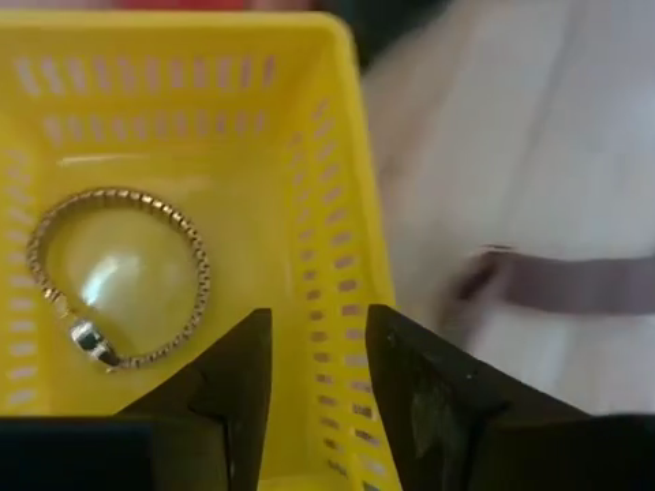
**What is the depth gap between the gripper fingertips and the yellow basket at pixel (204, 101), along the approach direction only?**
2.2 inches

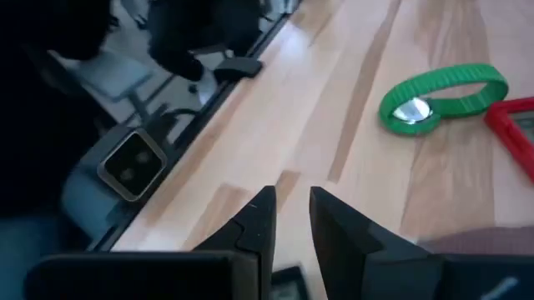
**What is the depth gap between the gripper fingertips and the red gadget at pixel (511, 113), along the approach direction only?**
3.3 inches

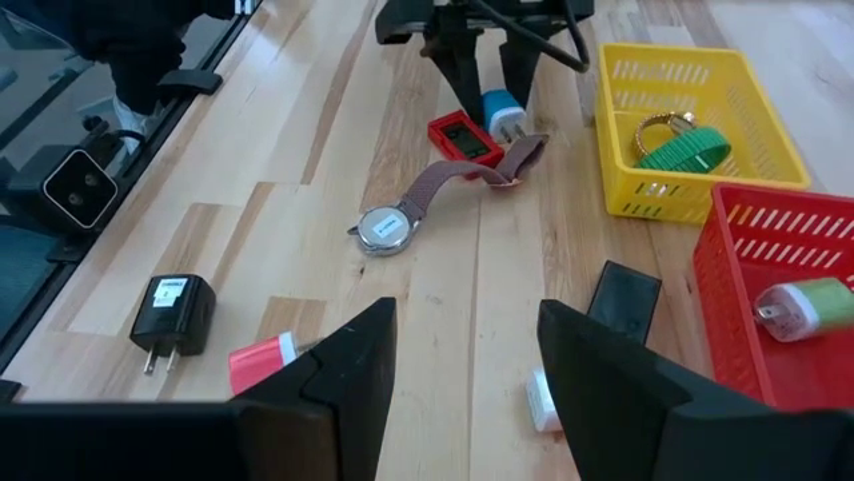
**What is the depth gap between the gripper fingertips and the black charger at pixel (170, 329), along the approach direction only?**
4.2 inches

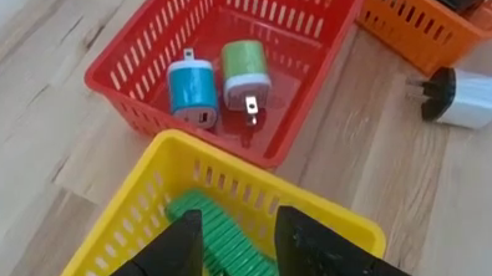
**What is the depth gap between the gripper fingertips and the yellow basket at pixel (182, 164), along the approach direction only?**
3.7 inches

